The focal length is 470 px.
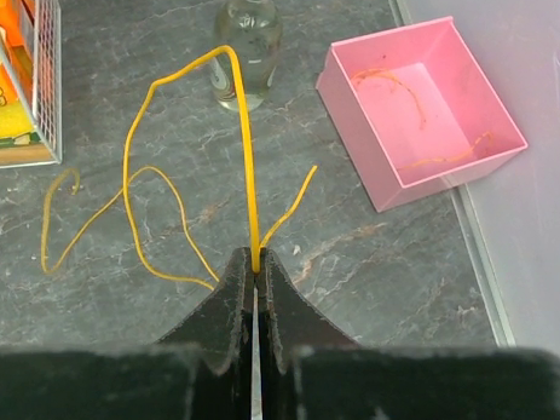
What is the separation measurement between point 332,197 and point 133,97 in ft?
0.787

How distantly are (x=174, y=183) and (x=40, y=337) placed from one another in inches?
7.41

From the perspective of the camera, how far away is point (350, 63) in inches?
20.45

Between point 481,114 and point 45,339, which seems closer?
point 45,339

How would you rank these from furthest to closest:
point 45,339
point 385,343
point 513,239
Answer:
1. point 513,239
2. point 385,343
3. point 45,339

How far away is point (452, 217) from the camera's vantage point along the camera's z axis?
1.712ft

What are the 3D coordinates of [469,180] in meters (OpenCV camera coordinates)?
(0.210, -0.032, 0.530)

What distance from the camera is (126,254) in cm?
44.6

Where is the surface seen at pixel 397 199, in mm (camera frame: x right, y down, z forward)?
(116, -11, 474)

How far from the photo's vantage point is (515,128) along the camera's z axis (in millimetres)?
481

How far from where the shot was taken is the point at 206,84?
527 mm

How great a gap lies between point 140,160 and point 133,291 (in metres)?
0.135

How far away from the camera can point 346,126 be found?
0.508 metres

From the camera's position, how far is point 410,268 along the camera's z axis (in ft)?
1.615

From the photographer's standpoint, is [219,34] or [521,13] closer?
[219,34]

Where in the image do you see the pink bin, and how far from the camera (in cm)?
[350, 132], 50.3 cm

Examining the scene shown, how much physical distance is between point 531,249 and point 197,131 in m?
0.368

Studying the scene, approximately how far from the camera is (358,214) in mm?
503

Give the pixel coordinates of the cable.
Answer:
(244, 119)
